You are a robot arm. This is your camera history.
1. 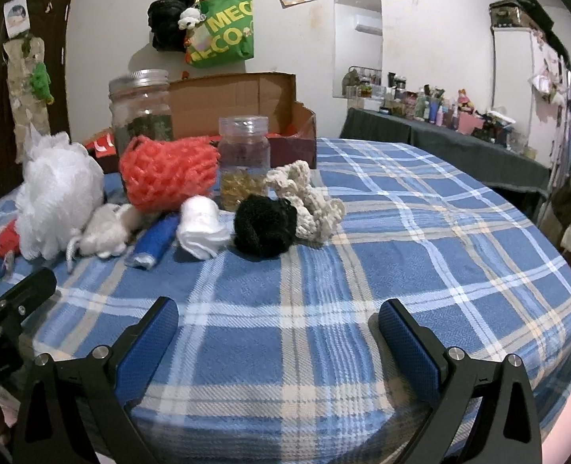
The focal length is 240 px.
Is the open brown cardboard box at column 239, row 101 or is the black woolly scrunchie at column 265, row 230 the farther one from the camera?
the open brown cardboard box
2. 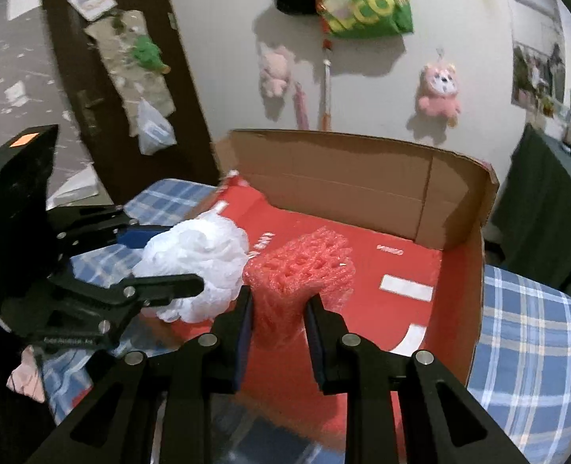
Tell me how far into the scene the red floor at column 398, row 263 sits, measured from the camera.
285 mm
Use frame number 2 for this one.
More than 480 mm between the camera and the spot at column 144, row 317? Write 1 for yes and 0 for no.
0
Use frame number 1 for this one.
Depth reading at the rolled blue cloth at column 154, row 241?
145 mm
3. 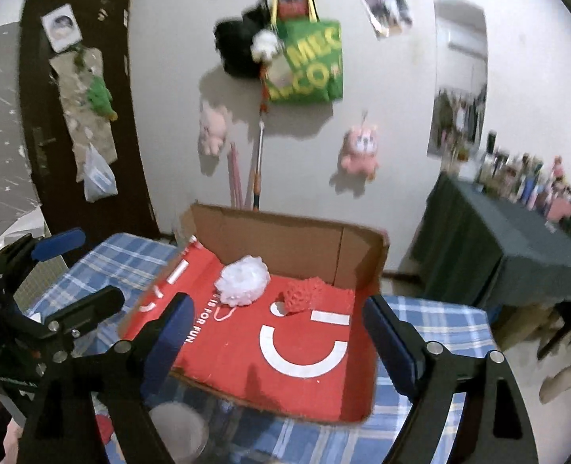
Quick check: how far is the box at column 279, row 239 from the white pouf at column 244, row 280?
96 mm
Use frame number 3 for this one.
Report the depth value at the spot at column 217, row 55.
989 mm
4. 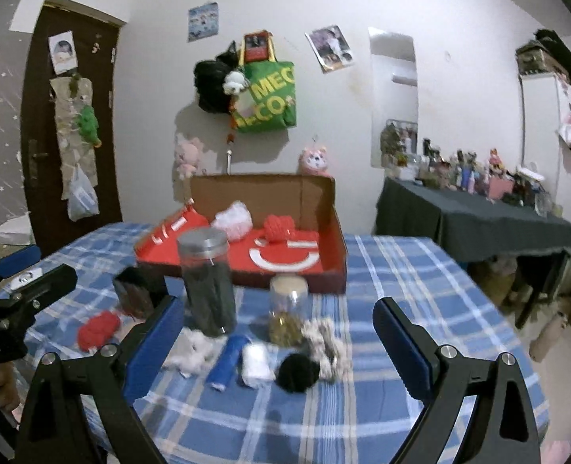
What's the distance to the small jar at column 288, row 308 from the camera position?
246 mm
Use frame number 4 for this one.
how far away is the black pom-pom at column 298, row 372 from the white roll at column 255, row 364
43 mm
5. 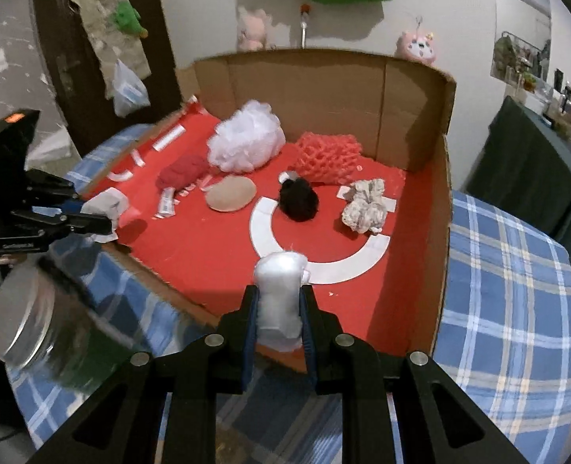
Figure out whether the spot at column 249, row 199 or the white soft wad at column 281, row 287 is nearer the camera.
the white soft wad at column 281, row 287
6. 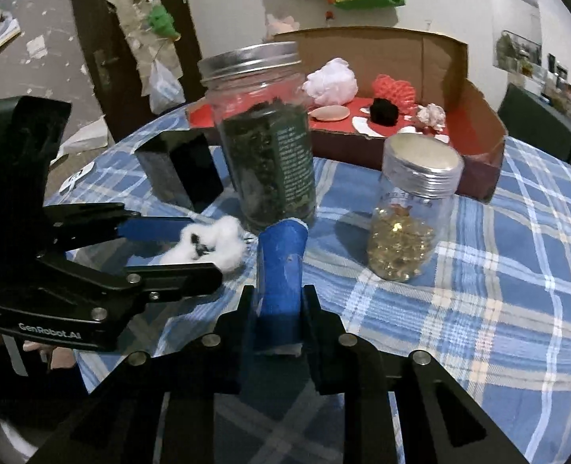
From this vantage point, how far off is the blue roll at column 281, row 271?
121 mm
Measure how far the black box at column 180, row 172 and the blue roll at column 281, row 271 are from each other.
123 mm
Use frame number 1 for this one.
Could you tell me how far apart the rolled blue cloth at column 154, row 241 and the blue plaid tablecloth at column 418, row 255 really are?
180 mm
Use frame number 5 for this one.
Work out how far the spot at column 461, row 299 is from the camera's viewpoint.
168 mm
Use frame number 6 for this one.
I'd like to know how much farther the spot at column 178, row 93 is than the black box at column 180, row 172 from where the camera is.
935 mm
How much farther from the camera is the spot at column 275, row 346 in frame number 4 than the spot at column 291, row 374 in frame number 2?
55 mm
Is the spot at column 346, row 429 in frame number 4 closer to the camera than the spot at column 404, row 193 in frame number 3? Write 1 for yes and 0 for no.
1
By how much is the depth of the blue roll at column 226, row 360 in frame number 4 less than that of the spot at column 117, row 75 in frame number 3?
793 mm
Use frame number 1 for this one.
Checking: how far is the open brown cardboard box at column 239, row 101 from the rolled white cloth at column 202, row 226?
430 mm
